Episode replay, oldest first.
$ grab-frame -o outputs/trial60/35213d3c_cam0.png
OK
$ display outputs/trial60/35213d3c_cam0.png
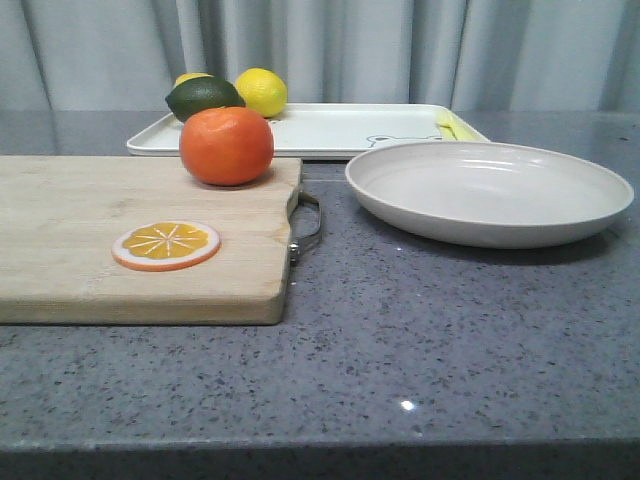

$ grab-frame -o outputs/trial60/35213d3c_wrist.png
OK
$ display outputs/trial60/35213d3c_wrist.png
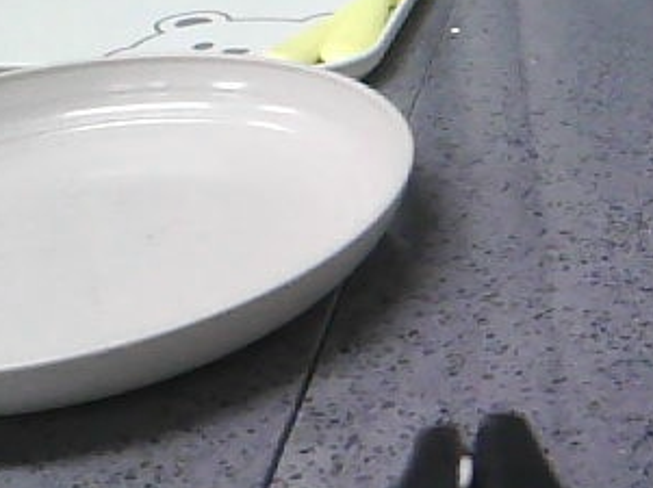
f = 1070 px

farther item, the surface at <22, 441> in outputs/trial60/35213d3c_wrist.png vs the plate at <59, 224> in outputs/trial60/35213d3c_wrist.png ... The plate at <59, 224> in outputs/trial60/35213d3c_wrist.png
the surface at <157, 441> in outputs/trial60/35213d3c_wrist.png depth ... 10 inches
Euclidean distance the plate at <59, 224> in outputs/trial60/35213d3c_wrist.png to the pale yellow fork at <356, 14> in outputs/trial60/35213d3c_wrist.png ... 7 inches
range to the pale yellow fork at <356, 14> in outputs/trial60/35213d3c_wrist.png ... 19 inches
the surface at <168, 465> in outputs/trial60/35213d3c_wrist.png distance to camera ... 10 inches
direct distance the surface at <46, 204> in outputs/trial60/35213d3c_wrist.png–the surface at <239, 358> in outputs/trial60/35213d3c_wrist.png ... 5 inches
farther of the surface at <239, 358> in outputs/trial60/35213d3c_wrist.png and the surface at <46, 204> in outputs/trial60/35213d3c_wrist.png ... The surface at <46, 204> in outputs/trial60/35213d3c_wrist.png
